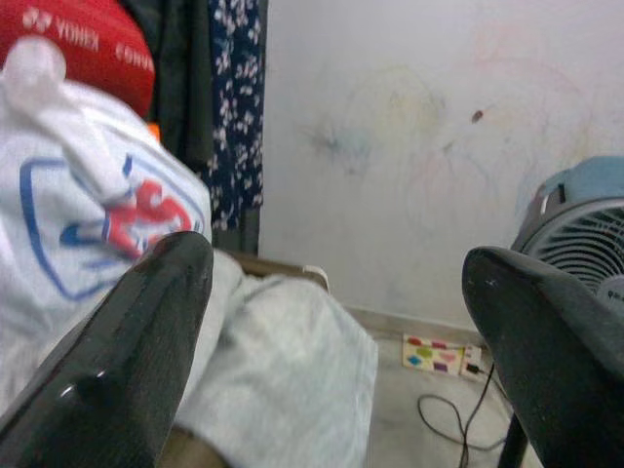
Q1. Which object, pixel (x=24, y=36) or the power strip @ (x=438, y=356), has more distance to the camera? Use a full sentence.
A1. Looking at pixel (x=24, y=36) and the power strip @ (x=438, y=356), the one further back is the power strip @ (x=438, y=356).

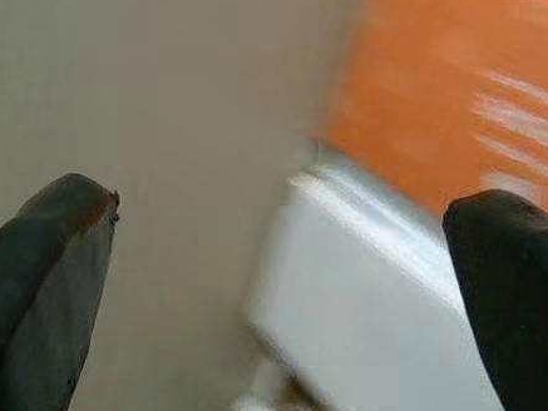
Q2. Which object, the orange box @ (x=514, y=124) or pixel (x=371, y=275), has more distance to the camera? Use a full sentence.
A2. Looking at the orange box @ (x=514, y=124) and pixel (x=371, y=275), the one further back is pixel (x=371, y=275).

